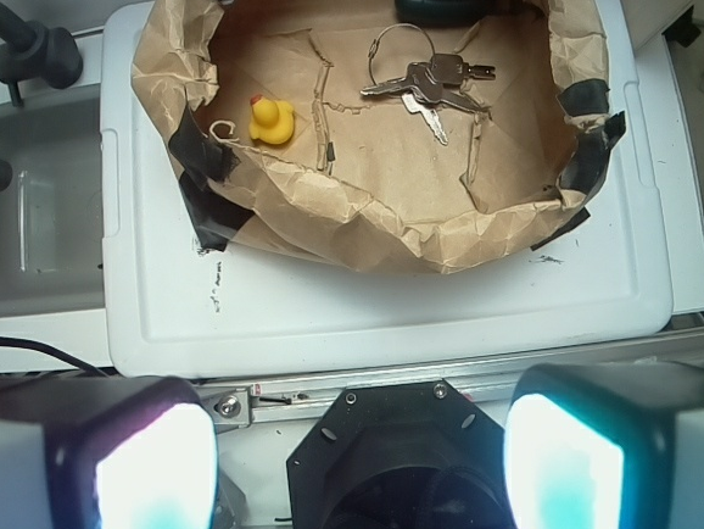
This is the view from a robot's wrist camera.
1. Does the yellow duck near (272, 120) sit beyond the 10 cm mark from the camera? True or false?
True
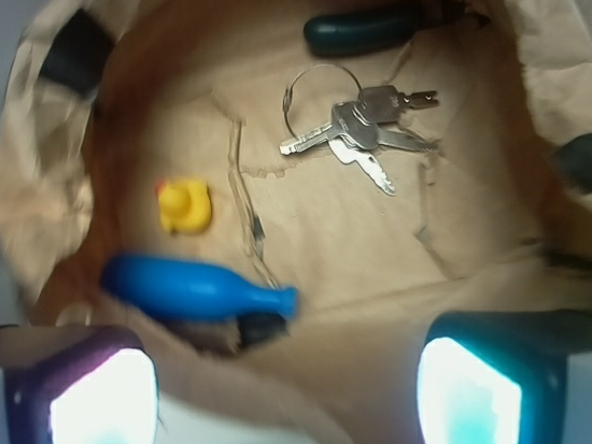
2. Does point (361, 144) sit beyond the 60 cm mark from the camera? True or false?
False
